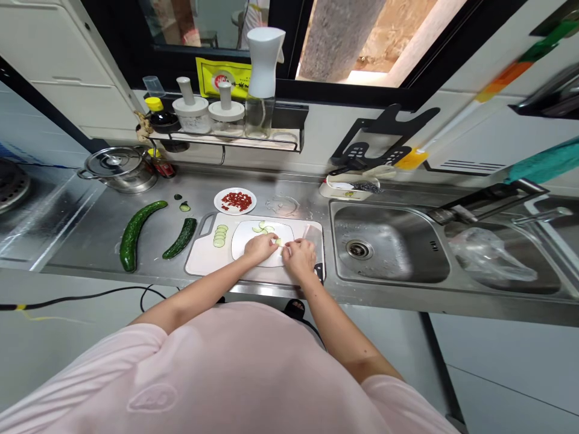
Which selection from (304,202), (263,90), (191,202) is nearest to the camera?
(263,90)

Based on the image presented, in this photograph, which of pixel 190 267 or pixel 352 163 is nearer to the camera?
pixel 190 267

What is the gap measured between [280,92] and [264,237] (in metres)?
0.470

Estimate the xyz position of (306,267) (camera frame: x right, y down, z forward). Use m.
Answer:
(0.038, 0.165, 0.496)

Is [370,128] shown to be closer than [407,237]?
Yes

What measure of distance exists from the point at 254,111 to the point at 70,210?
2.366ft

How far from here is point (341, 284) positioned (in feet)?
1.906

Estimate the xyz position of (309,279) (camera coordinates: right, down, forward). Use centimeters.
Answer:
(4.4, 19.6, 47.9)

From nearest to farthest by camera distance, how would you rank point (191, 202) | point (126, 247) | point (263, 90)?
1. point (263, 90)
2. point (126, 247)
3. point (191, 202)

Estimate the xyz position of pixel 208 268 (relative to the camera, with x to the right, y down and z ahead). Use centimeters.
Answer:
(-22.5, 19.2, 50.4)

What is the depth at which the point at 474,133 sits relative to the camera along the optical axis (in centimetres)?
55.8

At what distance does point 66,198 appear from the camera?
53.1 cm

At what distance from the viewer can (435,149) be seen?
0.600 metres

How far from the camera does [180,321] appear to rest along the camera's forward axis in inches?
11.13

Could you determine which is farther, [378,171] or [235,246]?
[378,171]

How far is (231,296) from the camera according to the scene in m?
1.381

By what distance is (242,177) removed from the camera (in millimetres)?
752

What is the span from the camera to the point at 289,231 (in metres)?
0.608

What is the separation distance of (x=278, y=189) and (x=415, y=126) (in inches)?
16.85

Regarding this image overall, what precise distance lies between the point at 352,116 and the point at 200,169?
57.4 centimetres

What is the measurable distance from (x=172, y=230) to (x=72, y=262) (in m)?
0.297

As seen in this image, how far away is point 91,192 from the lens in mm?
562

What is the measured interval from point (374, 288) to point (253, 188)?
1.846 feet
